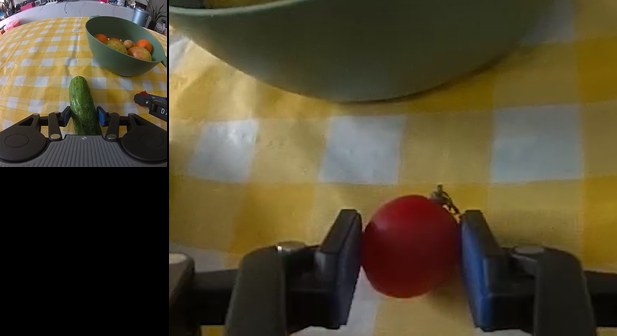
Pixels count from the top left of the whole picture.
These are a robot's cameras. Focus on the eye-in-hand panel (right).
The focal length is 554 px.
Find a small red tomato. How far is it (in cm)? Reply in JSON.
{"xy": [410, 245], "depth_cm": 12.6}
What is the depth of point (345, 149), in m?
0.203
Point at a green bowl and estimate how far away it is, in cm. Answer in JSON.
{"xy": [361, 39], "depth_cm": 15.0}
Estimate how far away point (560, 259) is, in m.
0.092
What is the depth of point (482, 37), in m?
0.170
